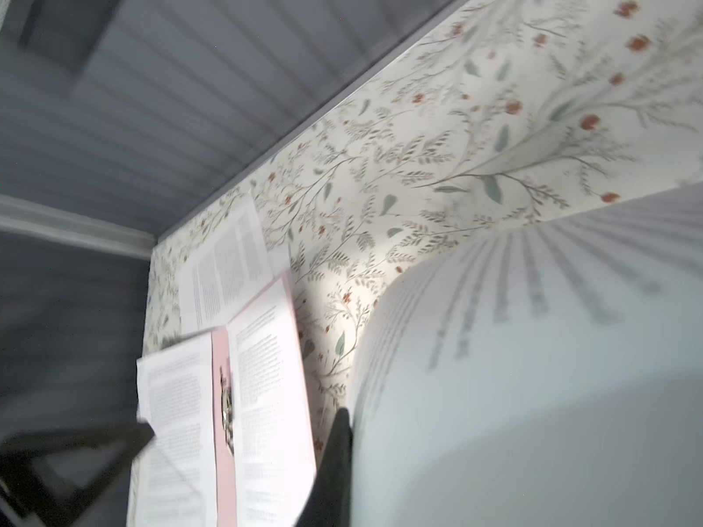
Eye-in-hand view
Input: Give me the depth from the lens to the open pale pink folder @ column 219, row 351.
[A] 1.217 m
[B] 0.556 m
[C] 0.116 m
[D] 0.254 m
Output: [B] 0.556 m
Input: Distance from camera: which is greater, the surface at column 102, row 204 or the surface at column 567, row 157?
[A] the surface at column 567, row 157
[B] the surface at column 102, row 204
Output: [B] the surface at column 102, row 204
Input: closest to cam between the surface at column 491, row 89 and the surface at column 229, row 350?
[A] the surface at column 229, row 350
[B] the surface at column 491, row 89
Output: [B] the surface at column 491, row 89
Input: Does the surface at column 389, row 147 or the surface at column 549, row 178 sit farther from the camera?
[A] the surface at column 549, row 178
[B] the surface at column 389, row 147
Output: [B] the surface at column 389, row 147
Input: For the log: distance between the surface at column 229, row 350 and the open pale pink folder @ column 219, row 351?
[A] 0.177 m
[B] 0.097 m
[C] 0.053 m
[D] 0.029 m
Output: [D] 0.029 m
